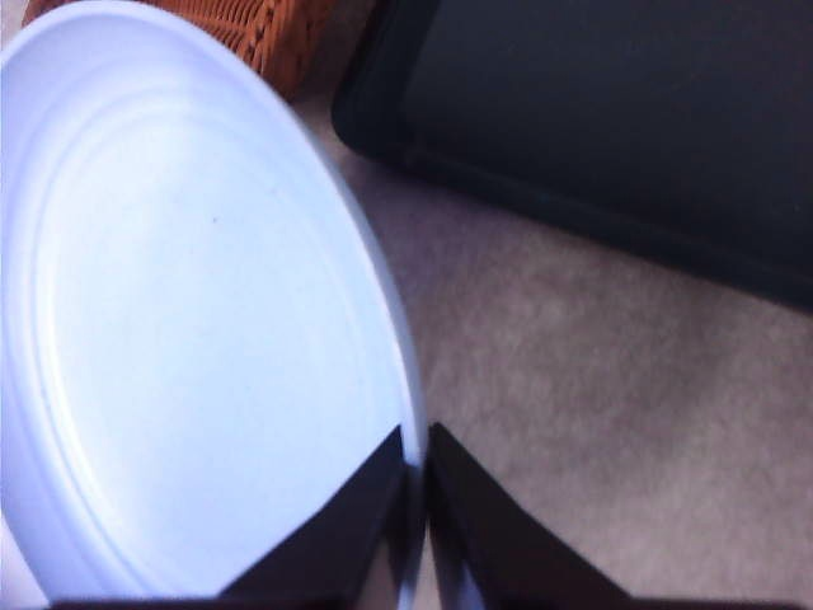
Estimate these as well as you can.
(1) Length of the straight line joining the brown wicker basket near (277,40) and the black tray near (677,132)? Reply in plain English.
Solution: The actual distance between the brown wicker basket near (277,40) and the black tray near (677,132) is close to 177 mm.
